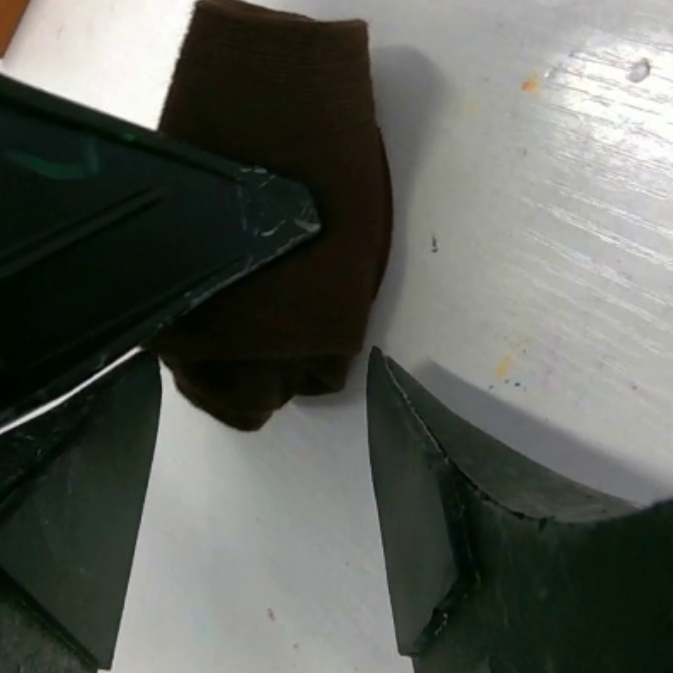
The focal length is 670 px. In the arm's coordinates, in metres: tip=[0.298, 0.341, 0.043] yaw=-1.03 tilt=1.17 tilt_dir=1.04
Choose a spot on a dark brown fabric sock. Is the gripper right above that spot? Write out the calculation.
Dark brown fabric sock: at (273, 87)
Going straight down, the gripper lands at: (260, 371)
Gap right in the image: about 0.012 m
Gap up in the image: about 0.061 m
Image right, in the arm's axes = (cos(yaw), sin(yaw)) = (cos(-1.03), sin(-1.03)) = (0.515, -0.857)
Image up, in the arm's axes = (-sin(yaw), cos(yaw)) = (0.857, 0.515)
Move = gap right * image right + gap up * image up = 0.012 * (0.515, -0.857) + 0.061 * (0.857, 0.515) = (0.058, 0.021) m
New position = tip + move = (0.298, 0.341) + (0.058, 0.021) = (0.356, 0.362) m
Length of the move = sqrt(0.058^2 + 0.021^2) = 0.062 m
Lined up (within 0.02 m)? 0.062 >= 0.02, so no
